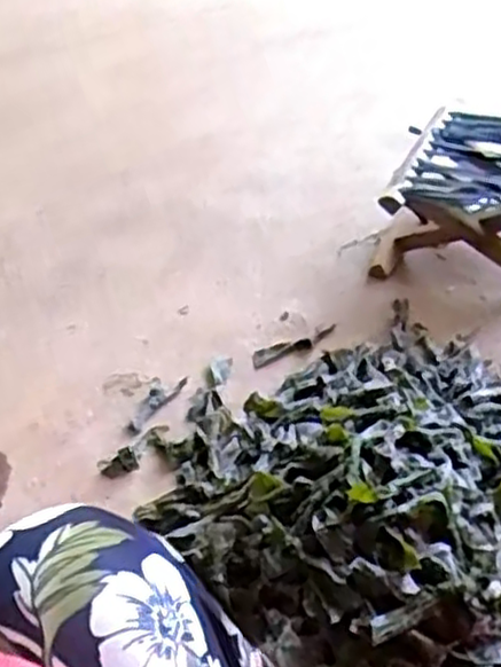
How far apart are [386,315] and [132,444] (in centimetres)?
37.3

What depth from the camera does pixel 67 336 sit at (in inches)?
40.95

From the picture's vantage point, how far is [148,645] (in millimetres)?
270

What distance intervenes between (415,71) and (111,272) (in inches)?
34.98

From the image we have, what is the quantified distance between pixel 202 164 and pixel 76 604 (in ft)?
3.851

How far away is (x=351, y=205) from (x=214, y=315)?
1.094ft

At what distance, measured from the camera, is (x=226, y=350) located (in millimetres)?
1000

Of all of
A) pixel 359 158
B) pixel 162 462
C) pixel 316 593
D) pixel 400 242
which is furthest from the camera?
pixel 359 158

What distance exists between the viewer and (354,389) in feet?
2.857

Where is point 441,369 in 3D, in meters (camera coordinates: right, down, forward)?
(0.222, 0.042, 0.917)

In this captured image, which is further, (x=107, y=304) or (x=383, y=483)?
(x=107, y=304)

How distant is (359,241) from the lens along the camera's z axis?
1.160 metres

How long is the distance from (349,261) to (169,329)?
0.929 ft

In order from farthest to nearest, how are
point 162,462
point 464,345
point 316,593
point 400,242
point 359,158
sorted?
point 359,158, point 400,242, point 464,345, point 162,462, point 316,593

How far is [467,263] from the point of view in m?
1.086

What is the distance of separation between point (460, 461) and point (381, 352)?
0.231m

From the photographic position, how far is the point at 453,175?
1.016 m

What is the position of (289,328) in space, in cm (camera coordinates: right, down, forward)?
(5.0, -0.6, 101.7)

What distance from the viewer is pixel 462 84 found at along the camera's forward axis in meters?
1.619

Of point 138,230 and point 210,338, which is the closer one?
point 210,338

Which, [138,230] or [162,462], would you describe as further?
[138,230]

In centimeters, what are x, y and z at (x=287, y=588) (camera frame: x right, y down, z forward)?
(3.2, 22.0, 67.6)

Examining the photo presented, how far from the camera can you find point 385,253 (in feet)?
3.655
